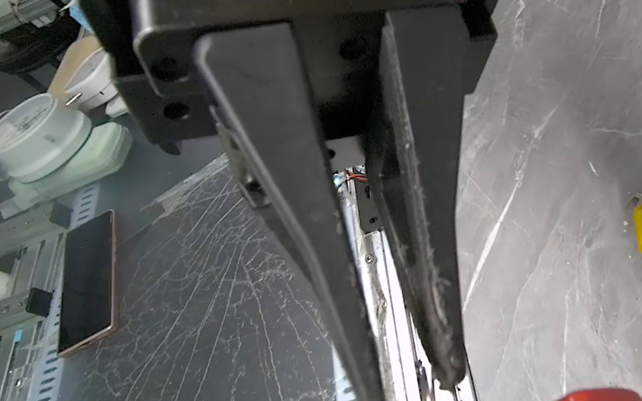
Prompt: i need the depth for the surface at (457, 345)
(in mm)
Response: I'd say 97 millimeters.

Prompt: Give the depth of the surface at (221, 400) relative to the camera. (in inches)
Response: It's about 19.8 inches away.

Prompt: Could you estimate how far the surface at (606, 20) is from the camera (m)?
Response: Estimated at 0.471 meters.

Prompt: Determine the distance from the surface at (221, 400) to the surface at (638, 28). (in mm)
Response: The distance is about 587 millimeters.

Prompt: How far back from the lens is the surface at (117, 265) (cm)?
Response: Approximately 65.6 centimeters.

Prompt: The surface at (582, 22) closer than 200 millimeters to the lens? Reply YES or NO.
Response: NO.

